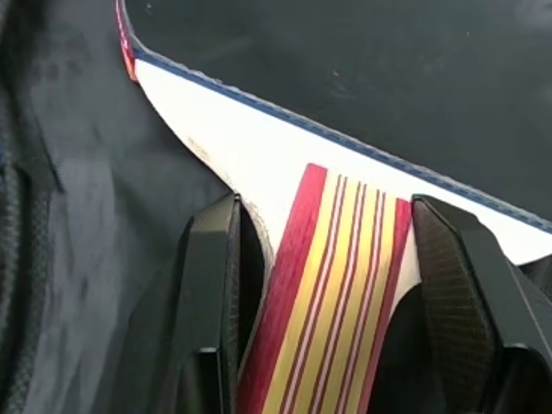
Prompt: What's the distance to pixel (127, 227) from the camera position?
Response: 13.8 cm

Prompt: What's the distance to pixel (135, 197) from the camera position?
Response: 14.0 cm

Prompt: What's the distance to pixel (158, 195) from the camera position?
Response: 14.1 cm

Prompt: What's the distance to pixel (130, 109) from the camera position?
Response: 14.3 cm

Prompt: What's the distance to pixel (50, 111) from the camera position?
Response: 14.1 cm

